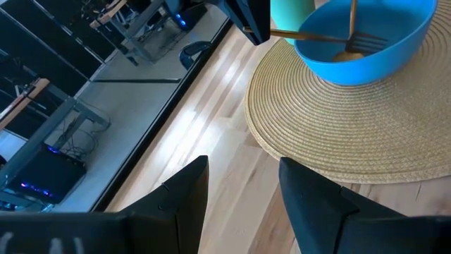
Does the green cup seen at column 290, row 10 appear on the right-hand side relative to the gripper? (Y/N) Y
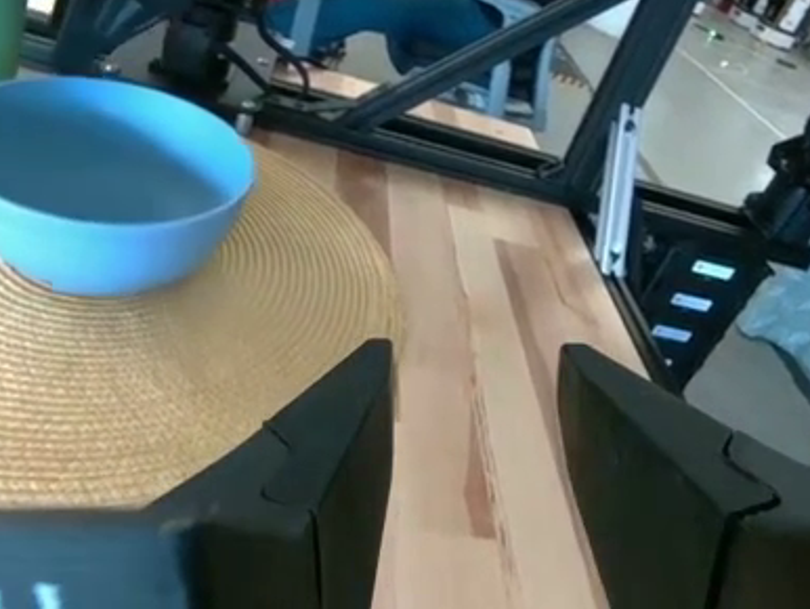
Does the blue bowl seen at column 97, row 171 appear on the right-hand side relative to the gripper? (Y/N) N
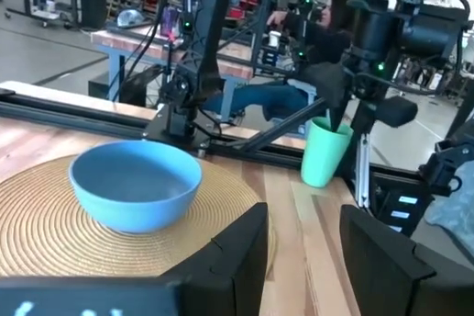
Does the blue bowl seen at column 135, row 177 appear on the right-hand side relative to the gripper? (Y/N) N
